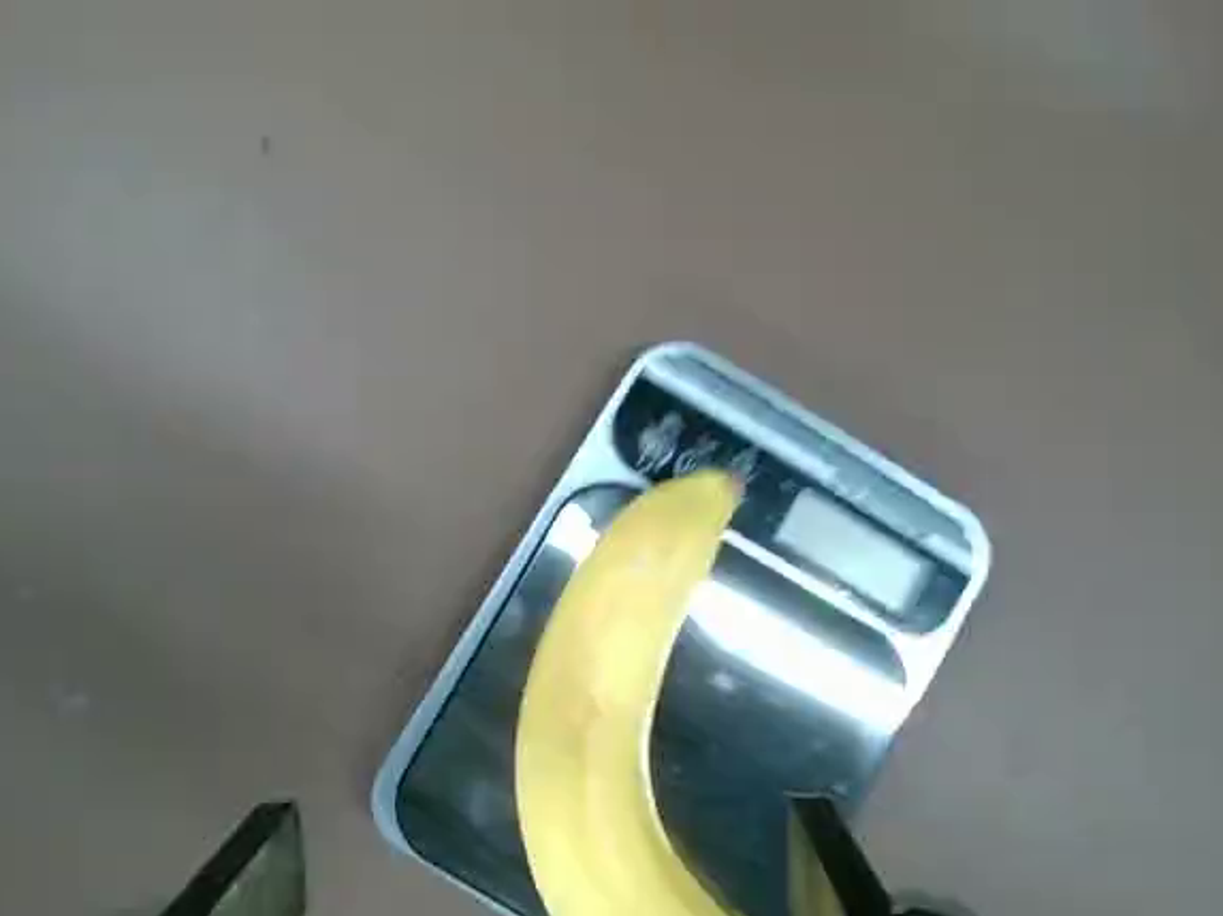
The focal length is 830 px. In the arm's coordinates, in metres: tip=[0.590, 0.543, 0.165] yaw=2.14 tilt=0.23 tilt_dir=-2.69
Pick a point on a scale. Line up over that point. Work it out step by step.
Scale: at (852, 545)
Going straight down, the gripper lands at: (562, 737)
Offset right in the image ≈ 0.100 m
Offset up in the image ≈ 0.058 m
Image right, in the arm's axes = (cos(yaw), sin(yaw)) = (cos(2.14), sin(2.14)) = (-0.539, 0.842)
Image up, in the arm's axes = (-sin(yaw), cos(yaw)) = (-0.842, -0.539)
Move = offset right × image right + offset up × image up = 0.100 × (-0.539, 0.842) + 0.058 × (-0.842, -0.539) = (-0.103, 0.053) m
New position = tip + move = (0.590, 0.543) + (-0.103, 0.053) = (0.487, 0.596) m
Distance to move = √((-0.103)² + 0.053²) = 0.116 m
Already lined up (within 0.02 m)? 0.116 ≥ 0.02, so no
